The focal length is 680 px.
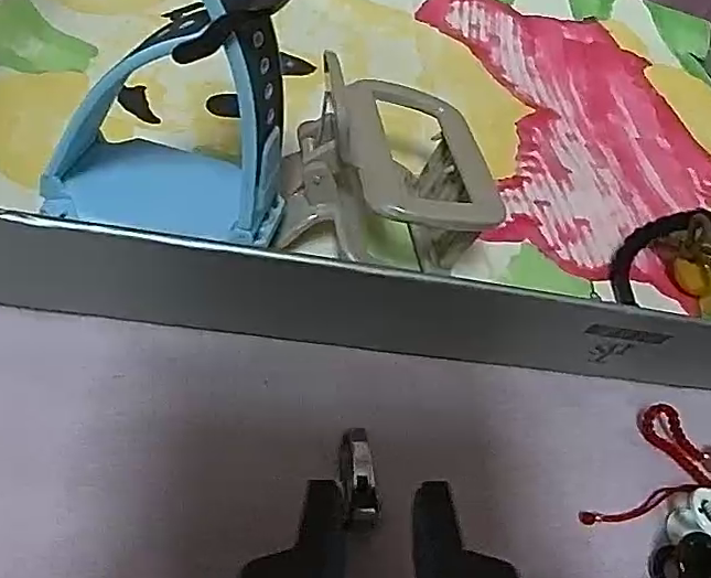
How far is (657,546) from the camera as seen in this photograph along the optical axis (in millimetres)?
143

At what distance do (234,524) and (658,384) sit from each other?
12.3 centimetres

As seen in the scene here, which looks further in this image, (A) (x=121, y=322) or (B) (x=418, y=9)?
(B) (x=418, y=9)

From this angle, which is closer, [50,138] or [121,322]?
[121,322]

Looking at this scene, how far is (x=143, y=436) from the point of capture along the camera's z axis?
13.2 cm

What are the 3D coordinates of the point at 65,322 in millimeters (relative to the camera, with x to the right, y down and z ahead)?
(-67, 7, 146)

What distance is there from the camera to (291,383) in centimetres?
15.0

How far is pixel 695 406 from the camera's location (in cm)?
17.8

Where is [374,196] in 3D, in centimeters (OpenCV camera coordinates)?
(0.4, -2.1, 15.1)

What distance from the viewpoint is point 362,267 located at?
0.136m

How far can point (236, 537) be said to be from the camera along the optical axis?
0.123 metres

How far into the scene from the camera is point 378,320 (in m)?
0.150

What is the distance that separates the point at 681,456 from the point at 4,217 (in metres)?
0.171

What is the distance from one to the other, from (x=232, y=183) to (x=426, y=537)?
91 mm

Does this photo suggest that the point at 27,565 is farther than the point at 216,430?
No

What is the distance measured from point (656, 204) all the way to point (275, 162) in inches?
6.67

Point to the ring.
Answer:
(357,490)

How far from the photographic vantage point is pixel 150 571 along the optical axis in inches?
4.47
